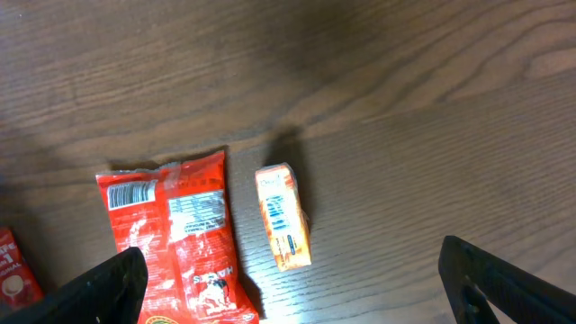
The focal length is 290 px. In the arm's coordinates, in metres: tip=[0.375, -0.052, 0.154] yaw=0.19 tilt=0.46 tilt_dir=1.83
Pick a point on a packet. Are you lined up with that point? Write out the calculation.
Packet: pixel (283, 214)
Spot straight below the gripper: (291, 214)
Offset right in the image ≈ -0.006 m
Offset up in the image ≈ -0.001 m
Image right, in the arm's axes = (cos(yaw), sin(yaw)) = (cos(0.19), sin(0.19)) = (0.982, 0.189)
Image up, in the arm's axes = (-sin(yaw), cos(yaw)) = (-0.189, 0.982)
Move = offset right × image right + offset up × image up = -0.006 × (0.982, 0.189) + (-0.001) × (-0.189, 0.982) = (-0.006, -0.002) m
Goal = tip + move = (0.375, -0.052) + (-0.006, -0.002) = (0.369, -0.054) m
Length of the move = √((-0.006)² + (-0.002)²) = 0.006 m
Lined up (within 0.02 m)? 0.006 < 0.02, so yes
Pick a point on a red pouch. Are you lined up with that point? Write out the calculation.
Red pouch: pixel (165, 202)
Spot straight below the gripper: (291, 214)
Offset right in the image ≈ -0.101 m
Offset up in the image ≈ 0.005 m
Image right, in the arm's axes = (cos(yaw), sin(yaw)) = (cos(0.19), sin(0.19)) = (0.982, 0.189)
Image up, in the arm's axes = (-sin(yaw), cos(yaw)) = (-0.189, 0.982)
Move = offset right × image right + offset up × image up = -0.101 × (0.982, 0.189) + 0.005 × (-0.189, 0.982) = (-0.100, -0.014) m
Goal = tip + move = (0.375, -0.052) + (-0.100, -0.014) = (0.275, -0.066) m
Length of the move = √((-0.100)² + (-0.014)²) = 0.101 m
Lined up (within 0.02 m)? 0.101 ≥ 0.02, so no
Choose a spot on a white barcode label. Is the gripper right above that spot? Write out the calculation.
White barcode label: pixel (129, 193)
Spot straight below the gripper: (291, 214)
Offset right in the image ≈ -0.132 m
Offset up in the image ≈ 0.011 m
Image right, in the arm's axes = (cos(yaw), sin(yaw)) = (cos(0.19), sin(0.19)) = (0.982, 0.189)
Image up, in the arm's axes = (-sin(yaw), cos(yaw)) = (-0.189, 0.982)
Move = offset right × image right + offset up × image up = -0.132 × (0.982, 0.189) + 0.011 × (-0.189, 0.982) = (-0.132, -0.014) m
Goal = tip + move = (0.375, -0.052) + (-0.132, -0.014) = (0.243, -0.066) m
Length of the move = √((-0.132)² + (-0.014)²) = 0.133 m
Lined up (within 0.02 m)? 0.133 ≥ 0.02, so no
